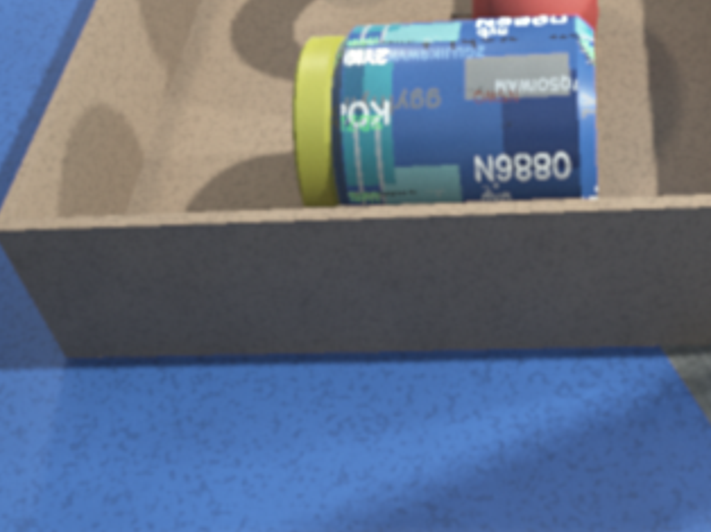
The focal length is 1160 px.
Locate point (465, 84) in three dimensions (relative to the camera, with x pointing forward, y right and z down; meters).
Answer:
(0.422, 0.040, -0.066)

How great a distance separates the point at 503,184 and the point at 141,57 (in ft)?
0.697

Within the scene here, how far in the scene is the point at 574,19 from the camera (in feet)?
1.427

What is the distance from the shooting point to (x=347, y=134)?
16.91 inches

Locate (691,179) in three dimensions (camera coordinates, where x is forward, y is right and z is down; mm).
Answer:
(485, 144, -37)

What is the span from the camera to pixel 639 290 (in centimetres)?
41.2

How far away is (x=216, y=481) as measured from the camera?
43.0 cm

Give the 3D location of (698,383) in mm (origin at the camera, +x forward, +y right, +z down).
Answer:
(420, 126, 44)

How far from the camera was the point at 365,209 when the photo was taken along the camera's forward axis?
0.404 m

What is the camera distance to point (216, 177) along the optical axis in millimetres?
537

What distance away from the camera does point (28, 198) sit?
444 millimetres

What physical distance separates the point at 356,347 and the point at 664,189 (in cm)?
14.9

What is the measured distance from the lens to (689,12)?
56.2 cm

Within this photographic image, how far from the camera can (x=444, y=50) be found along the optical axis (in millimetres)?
431
